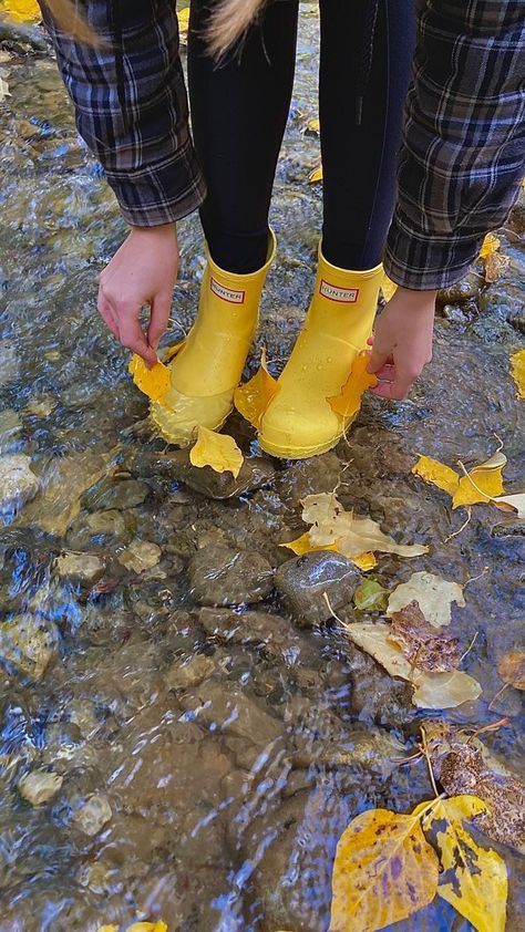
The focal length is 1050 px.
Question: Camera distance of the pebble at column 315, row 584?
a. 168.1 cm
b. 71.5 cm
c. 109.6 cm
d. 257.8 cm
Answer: c. 109.6 cm

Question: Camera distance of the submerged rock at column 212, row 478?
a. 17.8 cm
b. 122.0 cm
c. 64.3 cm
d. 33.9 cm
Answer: b. 122.0 cm

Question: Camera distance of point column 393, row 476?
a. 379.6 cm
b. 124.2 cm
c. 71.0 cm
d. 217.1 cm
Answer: b. 124.2 cm

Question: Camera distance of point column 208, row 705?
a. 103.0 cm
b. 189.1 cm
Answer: a. 103.0 cm

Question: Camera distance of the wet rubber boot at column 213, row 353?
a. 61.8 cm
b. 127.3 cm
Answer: b. 127.3 cm

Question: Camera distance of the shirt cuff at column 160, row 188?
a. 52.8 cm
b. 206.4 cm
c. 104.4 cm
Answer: c. 104.4 cm

